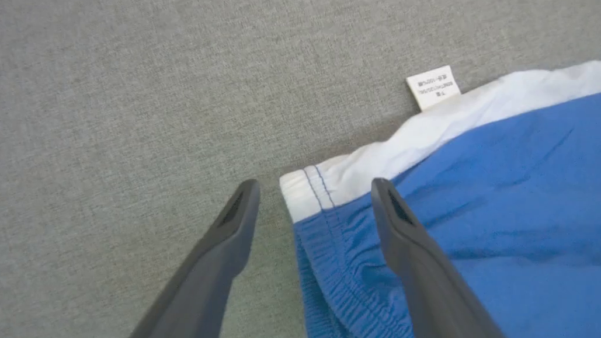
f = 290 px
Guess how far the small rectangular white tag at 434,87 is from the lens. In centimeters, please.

14.8

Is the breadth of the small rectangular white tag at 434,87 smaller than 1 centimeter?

no

